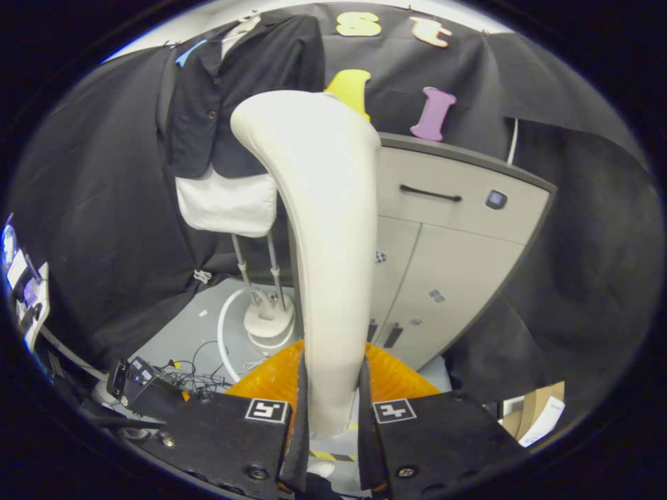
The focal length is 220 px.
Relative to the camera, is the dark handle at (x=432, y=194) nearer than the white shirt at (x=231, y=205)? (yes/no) yes
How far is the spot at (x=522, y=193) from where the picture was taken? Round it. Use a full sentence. The distance between the lens and the spot at (x=522, y=193) is 30cm.
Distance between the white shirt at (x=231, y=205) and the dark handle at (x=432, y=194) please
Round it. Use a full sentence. As the crow flies, the white shirt at (x=231, y=205) to the dark handle at (x=432, y=194) is 47cm.
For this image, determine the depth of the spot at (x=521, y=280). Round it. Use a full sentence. The estimated depth of the spot at (x=521, y=280) from the camera is 61cm.
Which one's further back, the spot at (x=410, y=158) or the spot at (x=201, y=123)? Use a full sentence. Of the pair the spot at (x=410, y=158) and the spot at (x=201, y=123), the one farther out is the spot at (x=201, y=123).
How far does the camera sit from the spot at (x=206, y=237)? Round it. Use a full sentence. The camera depth at the spot at (x=206, y=237) is 138cm.
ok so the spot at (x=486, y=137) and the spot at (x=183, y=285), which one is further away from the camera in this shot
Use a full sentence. Between the spot at (x=183, y=285) and the spot at (x=486, y=137), the one that lies farther from the camera is the spot at (x=183, y=285).
